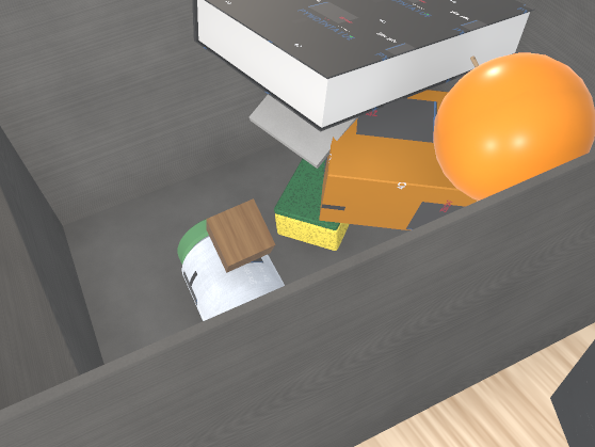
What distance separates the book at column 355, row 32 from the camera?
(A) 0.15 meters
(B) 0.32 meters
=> B
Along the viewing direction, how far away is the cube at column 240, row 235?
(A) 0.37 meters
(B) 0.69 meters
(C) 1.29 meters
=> A
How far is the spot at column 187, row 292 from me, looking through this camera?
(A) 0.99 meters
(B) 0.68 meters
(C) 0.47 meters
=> C
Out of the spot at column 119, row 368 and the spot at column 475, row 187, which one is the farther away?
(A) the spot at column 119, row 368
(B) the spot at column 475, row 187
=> B
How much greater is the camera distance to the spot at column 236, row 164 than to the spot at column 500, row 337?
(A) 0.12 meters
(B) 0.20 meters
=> B
